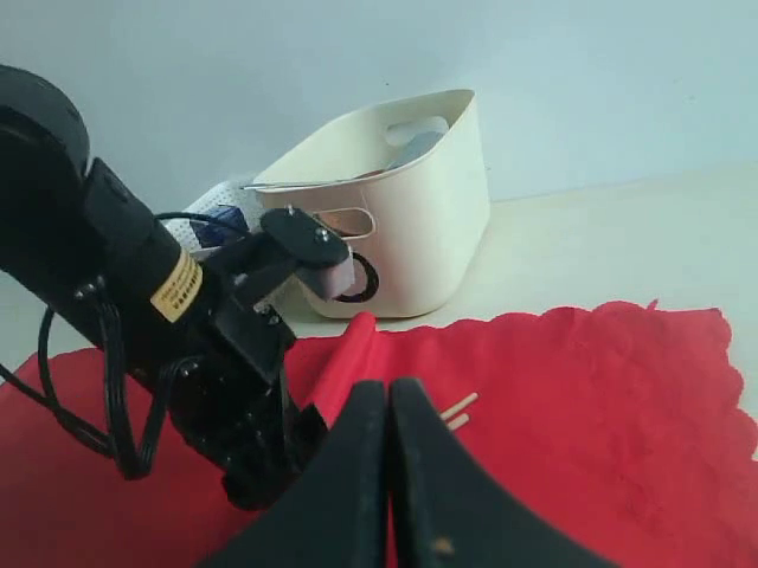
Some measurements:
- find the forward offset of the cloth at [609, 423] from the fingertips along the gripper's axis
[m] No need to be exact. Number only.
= 0.20
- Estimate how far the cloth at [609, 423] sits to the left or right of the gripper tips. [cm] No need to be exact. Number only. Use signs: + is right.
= 14
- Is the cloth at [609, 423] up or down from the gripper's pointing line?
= down
